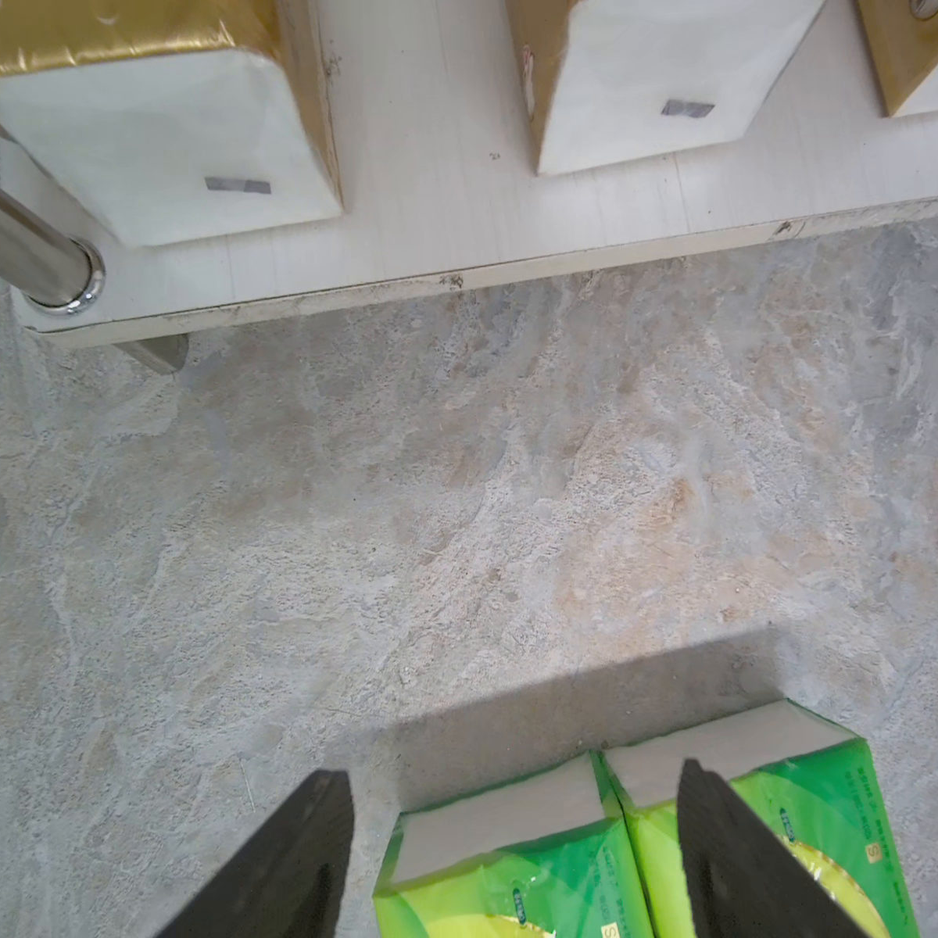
how far sideways is the shiny metal leg near (160, 353) from the tool tip
Answer in inches. Answer in JSON. Count left as positive.
=> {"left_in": 6.6}
On the wrist camera, does the arm need to shift up or down to be pointed dead at the shiny metal leg near (160, 353)? Answer in JSON.
=> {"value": "up"}
How far should I advance the hand so its fingertips are level with the shiny metal leg near (160, 353) (inches)? Answer in JSON.
=> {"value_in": 7.2}
